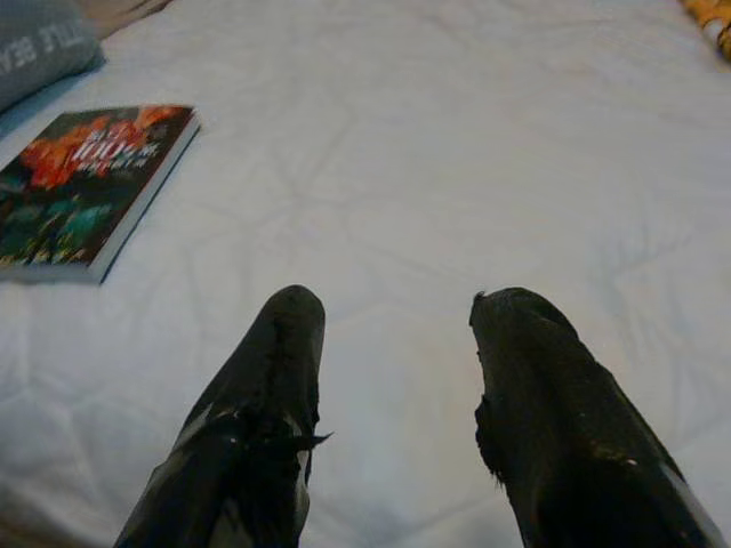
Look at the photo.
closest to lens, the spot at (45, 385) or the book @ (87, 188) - The spot at (45, 385).
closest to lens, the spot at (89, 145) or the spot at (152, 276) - The spot at (152, 276).
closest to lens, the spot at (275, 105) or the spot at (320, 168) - The spot at (320, 168).
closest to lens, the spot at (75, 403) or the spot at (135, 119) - The spot at (75, 403).
